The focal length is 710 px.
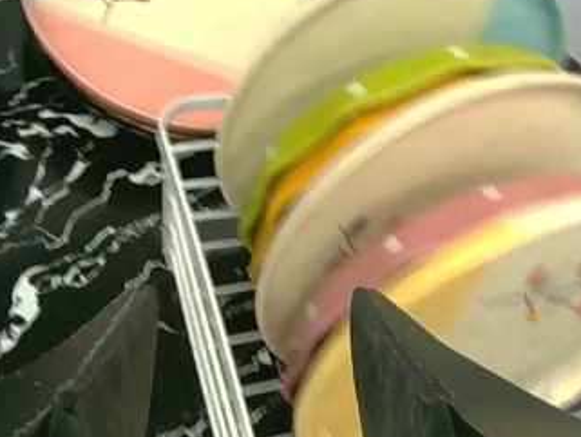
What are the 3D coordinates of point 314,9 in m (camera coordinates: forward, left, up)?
(0.320, -0.010, 0.094)

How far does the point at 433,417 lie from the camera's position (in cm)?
8.3

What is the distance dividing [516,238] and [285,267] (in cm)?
10.1

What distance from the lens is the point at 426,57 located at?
1.033 ft

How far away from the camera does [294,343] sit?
0.322 meters

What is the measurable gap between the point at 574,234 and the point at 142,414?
207 mm

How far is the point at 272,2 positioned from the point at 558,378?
0.311 metres

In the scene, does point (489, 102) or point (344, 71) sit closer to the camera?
point (489, 102)

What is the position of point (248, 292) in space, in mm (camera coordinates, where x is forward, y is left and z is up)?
(437, 26, -46)

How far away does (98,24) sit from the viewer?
17.43 inches

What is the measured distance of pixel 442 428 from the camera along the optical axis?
0.078 m

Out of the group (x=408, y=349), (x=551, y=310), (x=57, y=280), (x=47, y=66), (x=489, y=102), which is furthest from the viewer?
(x=47, y=66)

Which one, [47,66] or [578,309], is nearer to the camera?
[578,309]

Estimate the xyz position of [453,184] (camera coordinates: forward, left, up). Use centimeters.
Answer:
(30.6, -6.9, 1.5)

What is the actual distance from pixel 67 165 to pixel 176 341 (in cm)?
13.4

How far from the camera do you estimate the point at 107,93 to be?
422 mm

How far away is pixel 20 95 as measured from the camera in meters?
0.460

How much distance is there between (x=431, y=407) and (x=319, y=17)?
267 millimetres

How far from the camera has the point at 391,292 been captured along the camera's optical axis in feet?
0.875

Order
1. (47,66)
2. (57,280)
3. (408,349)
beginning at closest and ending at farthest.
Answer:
(408,349) → (57,280) → (47,66)

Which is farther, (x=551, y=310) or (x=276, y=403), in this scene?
(x=276, y=403)

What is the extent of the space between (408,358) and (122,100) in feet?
1.161

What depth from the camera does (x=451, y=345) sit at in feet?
1.018
